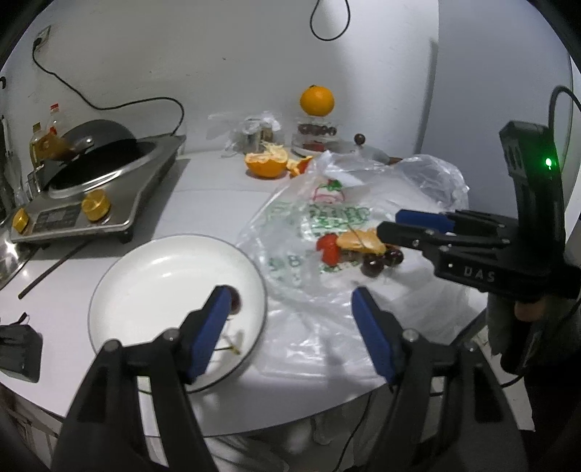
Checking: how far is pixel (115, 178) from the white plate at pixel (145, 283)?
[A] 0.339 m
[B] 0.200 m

B

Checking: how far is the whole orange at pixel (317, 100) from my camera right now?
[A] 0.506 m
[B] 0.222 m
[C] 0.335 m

A

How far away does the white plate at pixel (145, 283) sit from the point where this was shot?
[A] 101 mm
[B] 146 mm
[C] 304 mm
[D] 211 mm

D

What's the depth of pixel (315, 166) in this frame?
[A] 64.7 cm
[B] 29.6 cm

B

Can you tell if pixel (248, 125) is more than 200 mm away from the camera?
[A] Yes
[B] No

A

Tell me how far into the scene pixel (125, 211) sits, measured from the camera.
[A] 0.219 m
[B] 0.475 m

A

